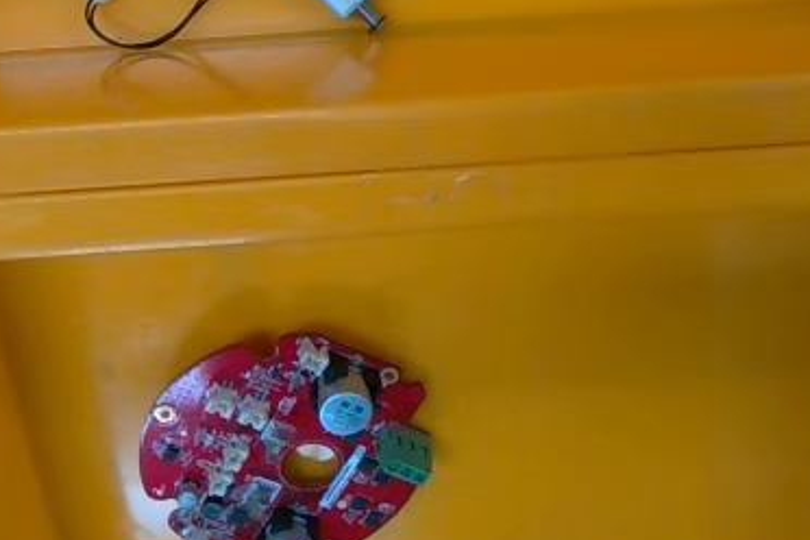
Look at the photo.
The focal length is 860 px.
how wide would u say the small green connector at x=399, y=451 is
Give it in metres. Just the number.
0.017
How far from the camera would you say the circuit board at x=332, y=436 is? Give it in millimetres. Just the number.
271
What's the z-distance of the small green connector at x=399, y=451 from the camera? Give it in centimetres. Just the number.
27.0
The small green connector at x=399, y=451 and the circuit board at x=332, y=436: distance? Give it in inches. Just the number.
0.9
